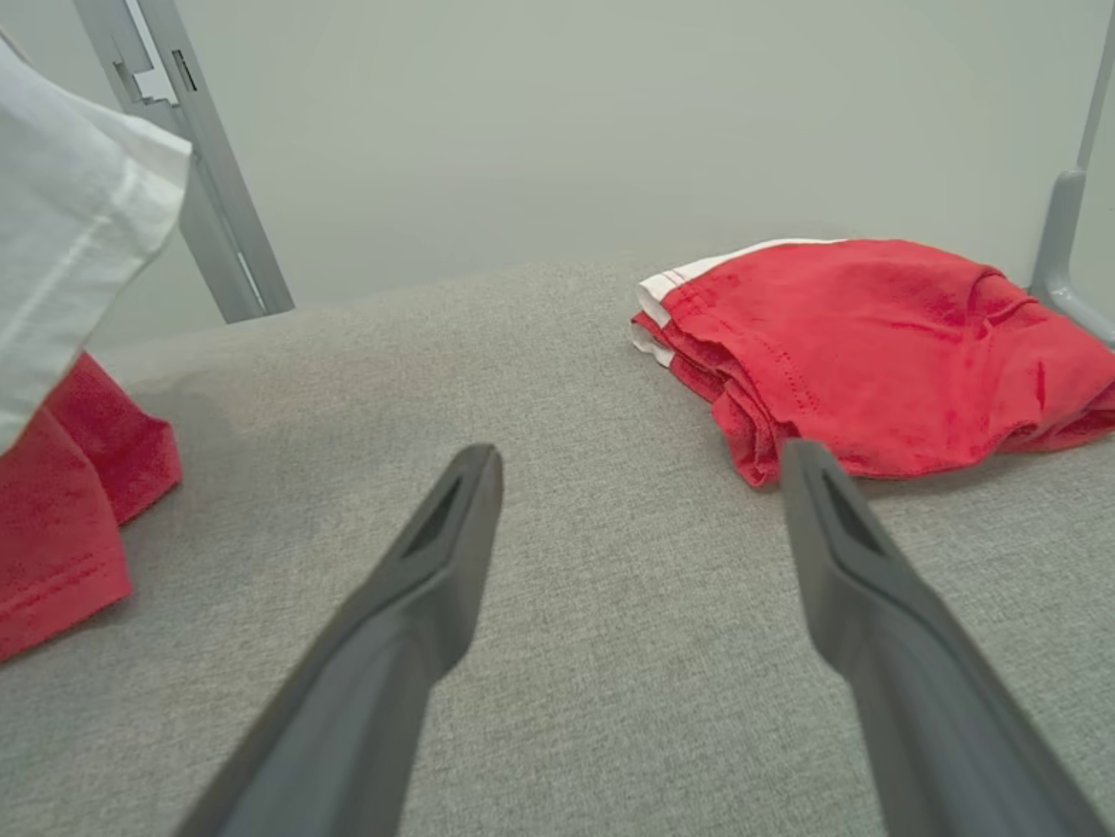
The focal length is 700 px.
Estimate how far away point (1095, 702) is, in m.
0.194
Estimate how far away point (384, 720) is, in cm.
6.6
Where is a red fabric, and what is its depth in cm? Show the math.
Location: (865, 343)
Edge pixels: (674, 373), (1099, 343)
Apparent size = √((1099 − 674)² + (373 − 343)²) = 426 px
True size ≈ 17.0 cm
Depth = focal length × true size ÷ apparent size = 700 × 17.0 ÷ 426 = 27.9 cm
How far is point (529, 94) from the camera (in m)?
0.703
